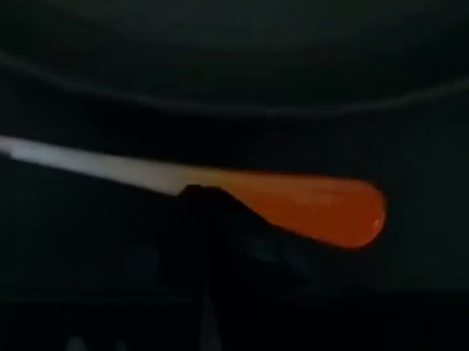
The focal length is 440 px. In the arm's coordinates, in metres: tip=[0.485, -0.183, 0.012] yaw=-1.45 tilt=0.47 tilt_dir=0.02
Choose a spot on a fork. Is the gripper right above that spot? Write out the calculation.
Fork: at (75, 160)
Going straight down, the gripper lands at: (207, 209)
Error right in the image ~ -0.035 m
Error up in the image ~ 0.013 m
Image right, in the arm's axes = (cos(yaw), sin(yaw)) = (cos(-1.45), sin(-1.45)) = (0.121, -0.993)
Image up, in the arm's axes = (-sin(yaw), cos(yaw)) = (0.993, 0.121)
Move = error right * image right + error up * image up = -0.035 * (0.121, -0.993) + 0.013 * (0.993, 0.121) = (0.009, 0.036) m
New position = tip + move = (0.485, -0.183) + (0.009, 0.036) = (0.494, -0.147) m
Length of the move = sqrt(0.009**2 + 0.036**2) = 0.037 m
Lined up (within 0.02 m)? 0.037 >= 0.02, so no
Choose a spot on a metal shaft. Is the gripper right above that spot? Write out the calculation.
Metal shaft: at (141, 172)
Going straight down, the gripper lands at: (207, 209)
Error right in the image ~ -0.017 m
Error up in the image ~ 0.010 m
Image right, in the arm's axes = (cos(yaw), sin(yaw)) = (cos(-1.45), sin(-1.45)) = (0.121, -0.993)
Image up, in the arm's axes = (-sin(yaw), cos(yaw)) = (0.993, 0.121)
Move = error right * image right + error up * image up = -0.017 * (0.121, -0.993) + 0.010 * (0.993, 0.121) = (0.008, 0.018) m
New position = tip + move = (0.485, -0.183) + (0.008, 0.018) = (0.493, -0.165) m
Length of the move = sqrt(0.008**2 + 0.018**2) = 0.01970 m
Lined up (within 0.02 m)? 0.01970 < 0.02, so yes
